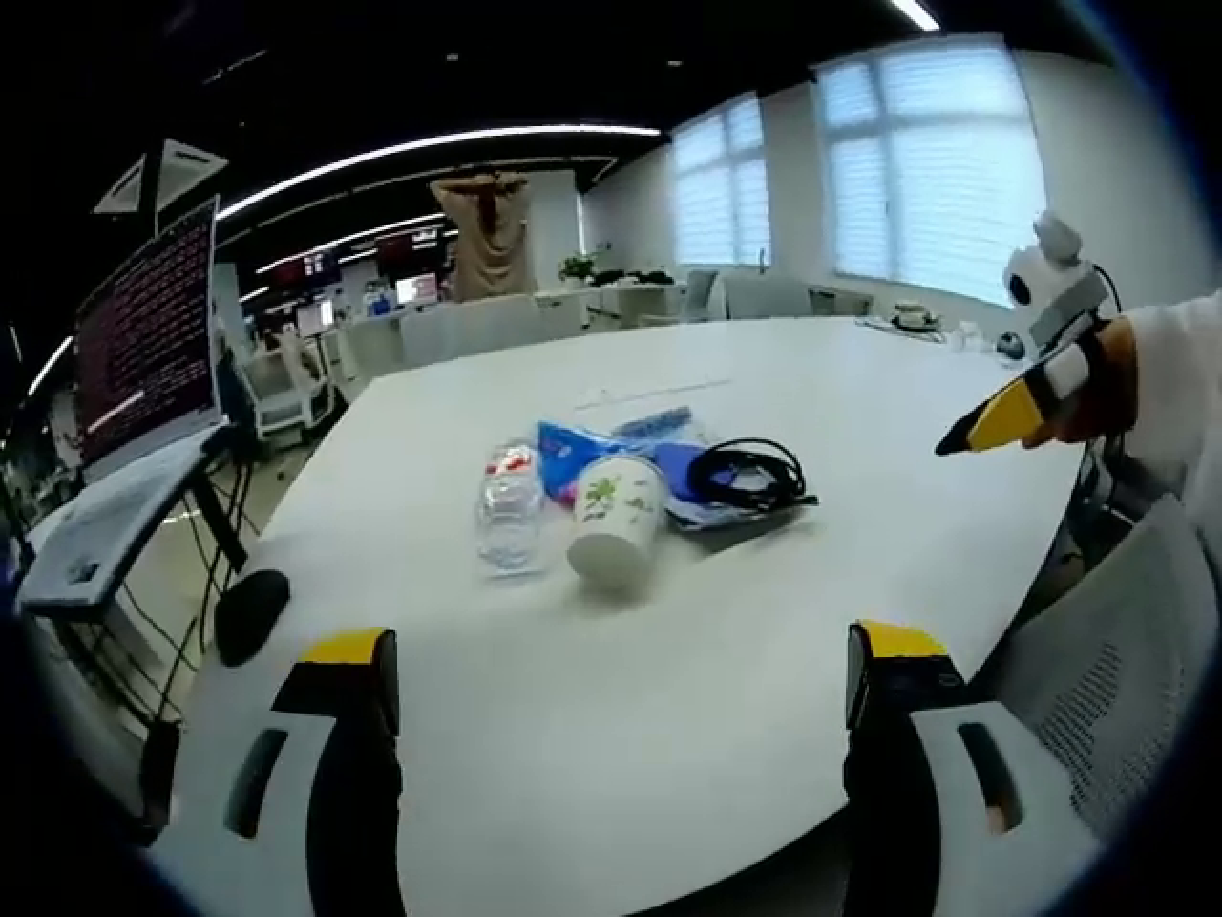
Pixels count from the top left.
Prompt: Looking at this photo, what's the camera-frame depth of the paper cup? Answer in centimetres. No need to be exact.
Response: 28 cm

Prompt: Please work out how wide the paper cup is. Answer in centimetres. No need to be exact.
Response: 6 cm

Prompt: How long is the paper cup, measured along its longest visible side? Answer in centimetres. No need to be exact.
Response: 10 cm

